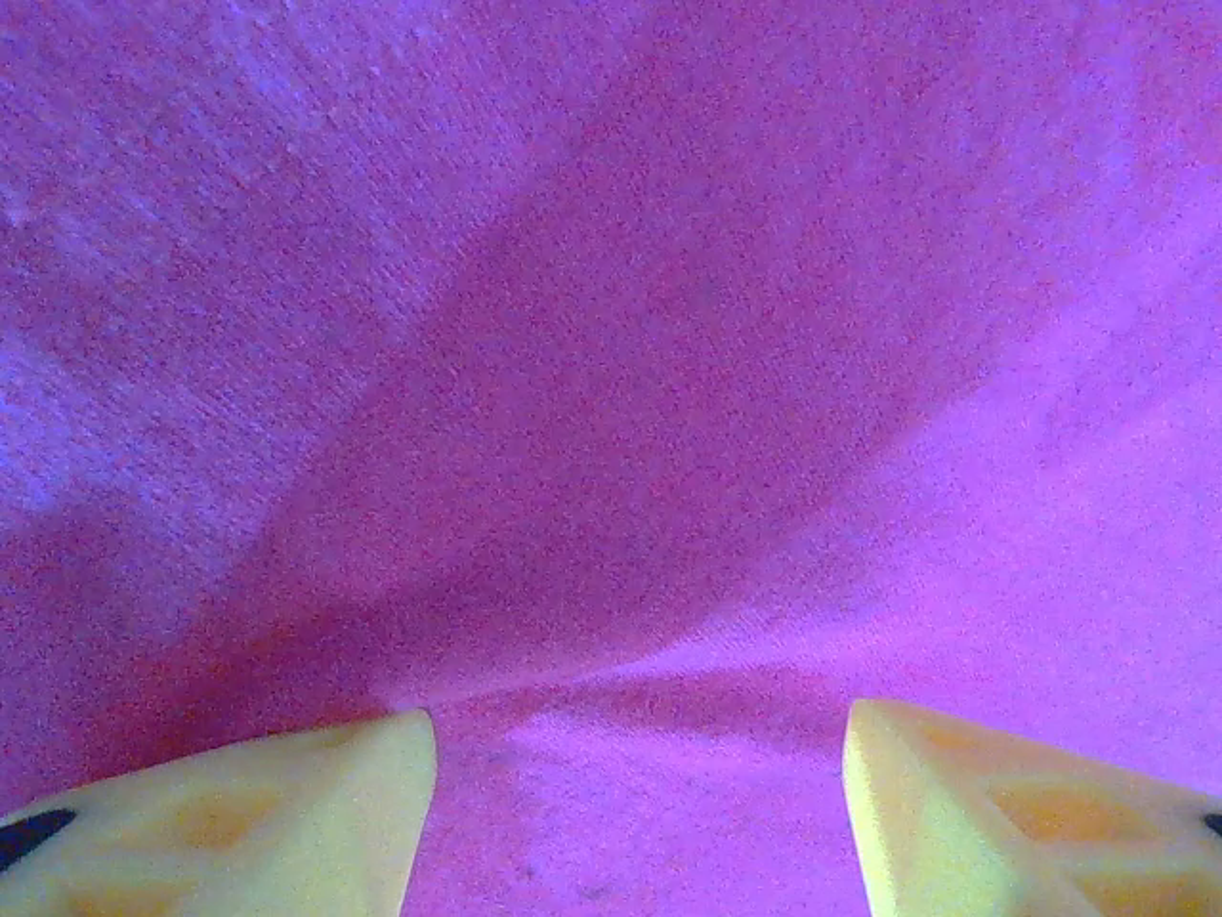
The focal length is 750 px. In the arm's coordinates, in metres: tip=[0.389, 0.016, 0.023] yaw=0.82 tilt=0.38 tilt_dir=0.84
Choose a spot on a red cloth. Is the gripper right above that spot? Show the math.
Red cloth: at (631, 386)
Going straight down, the gripper lands at: (606, 696)
Gap right in the image ≈ 0.003 m
Gap up in the image ≈ 0.044 m
Image right, in the arm's axes = (cos(yaw), sin(yaw)) = (cos(0.82), sin(0.82)) = (0.682, 0.731)
Image up, in the arm's axes = (-sin(yaw), cos(yaw)) = (-0.731, 0.682)
Move = gap right · image right + gap up · image up = 0.003 · (0.682, 0.731) + 0.044 · (-0.731, 0.682) = (-0.030, 0.032) m
Goal = tip + move = (0.389, 0.016) + (-0.030, 0.032) = (0.359, 0.048) m
Length of the move = √((-0.030)² + 0.032²) = 0.044 m
Lined up (within 0.02 m)? 0.044 ≥ 0.02, so no
